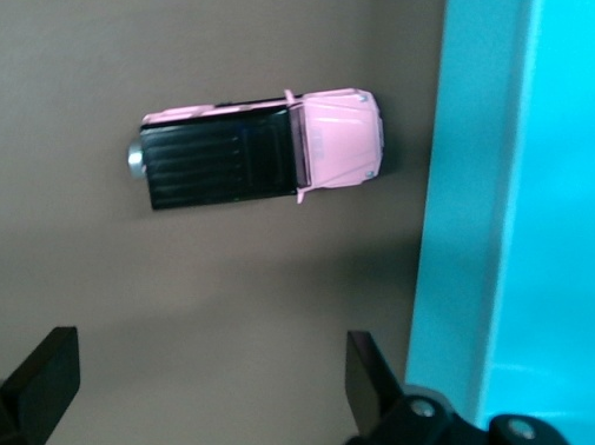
For a straight-on approach to the jeep at pixel (x=263, y=147), what lateral and vertical repositioning does the gripper need first? Reply in plain English.
Answer: Depth aside, aligning with the jeep at pixel (x=263, y=147) needs a move of 0.8 inches right and 2.6 inches up.
how far in front of the tool tip is the jeep at pixel (x=263, y=147), along the approach
Reply in plain English.
Answer: The fingertips would come level with the jeep at pixel (x=263, y=147) after a forward move of 2.5 inches.
